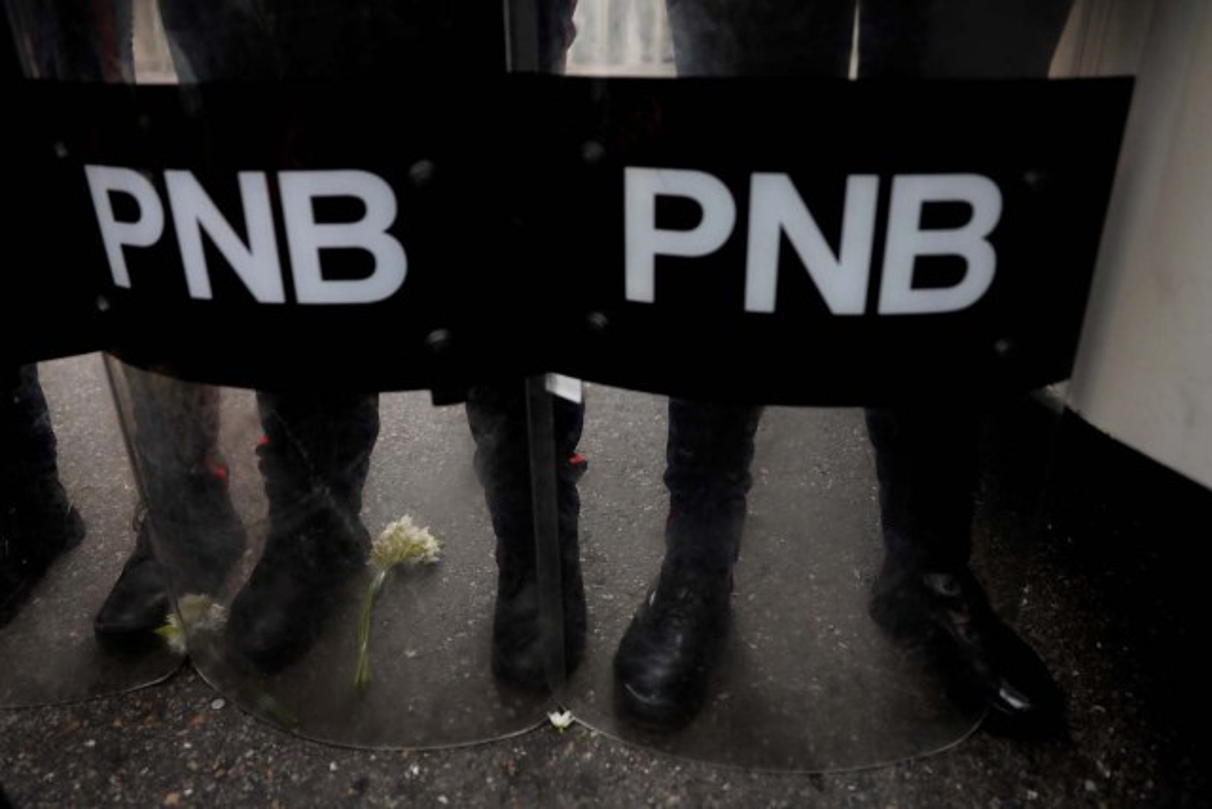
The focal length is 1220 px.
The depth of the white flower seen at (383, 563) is 4.7 ft.
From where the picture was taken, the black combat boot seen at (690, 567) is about 4.7 ft away.
